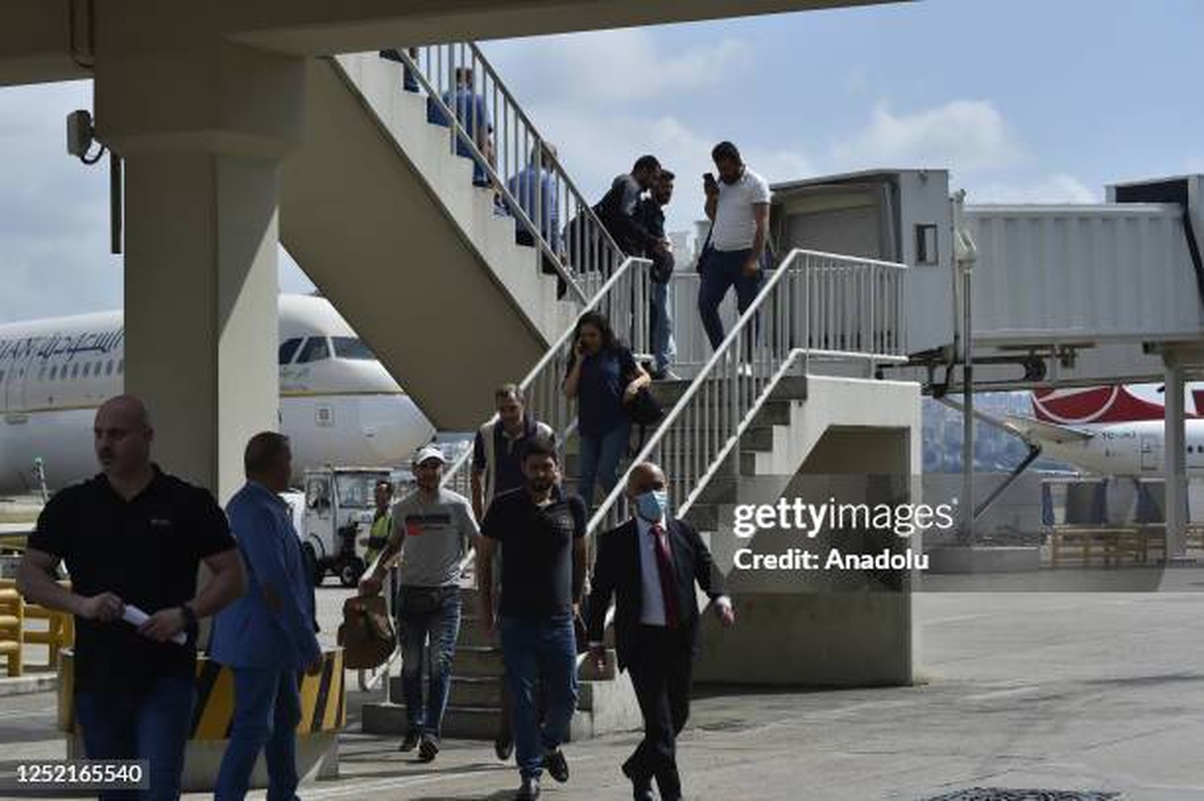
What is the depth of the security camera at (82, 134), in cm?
1246.9
